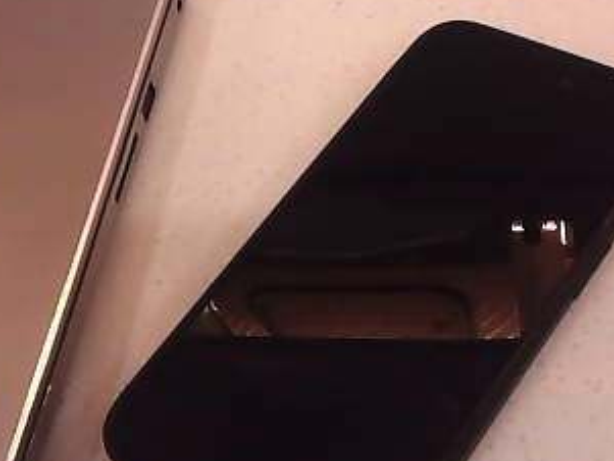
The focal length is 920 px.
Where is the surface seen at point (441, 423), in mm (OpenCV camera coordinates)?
(31, 44, 217)

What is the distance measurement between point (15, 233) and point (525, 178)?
0.467ft

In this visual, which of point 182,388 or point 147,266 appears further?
point 147,266

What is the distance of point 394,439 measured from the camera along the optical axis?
0.217 metres

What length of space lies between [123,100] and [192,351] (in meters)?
0.087

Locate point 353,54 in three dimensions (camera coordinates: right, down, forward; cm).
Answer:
(1.5, -5.8, 30.2)

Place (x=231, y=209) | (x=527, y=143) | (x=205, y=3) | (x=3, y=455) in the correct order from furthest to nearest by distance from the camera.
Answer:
(x=205, y=3), (x=231, y=209), (x=527, y=143), (x=3, y=455)

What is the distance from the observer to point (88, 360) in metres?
0.257

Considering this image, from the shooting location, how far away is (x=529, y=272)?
0.233 meters

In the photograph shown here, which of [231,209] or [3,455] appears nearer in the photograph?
[3,455]

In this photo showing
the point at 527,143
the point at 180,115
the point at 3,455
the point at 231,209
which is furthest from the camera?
the point at 180,115

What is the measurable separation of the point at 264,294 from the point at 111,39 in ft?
0.362

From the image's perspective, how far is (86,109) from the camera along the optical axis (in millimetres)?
285

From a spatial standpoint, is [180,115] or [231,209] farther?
[180,115]

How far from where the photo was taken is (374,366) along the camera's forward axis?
228 mm

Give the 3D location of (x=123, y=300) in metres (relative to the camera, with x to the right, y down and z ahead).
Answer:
(-0.053, 0.020, 0.266)

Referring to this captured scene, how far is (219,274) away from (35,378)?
0.055 meters

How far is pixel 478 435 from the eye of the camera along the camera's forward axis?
0.217 metres

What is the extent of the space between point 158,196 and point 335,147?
59mm

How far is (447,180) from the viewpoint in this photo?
253 mm

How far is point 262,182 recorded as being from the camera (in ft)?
0.921

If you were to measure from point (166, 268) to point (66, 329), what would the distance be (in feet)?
0.121

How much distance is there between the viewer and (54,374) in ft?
0.785
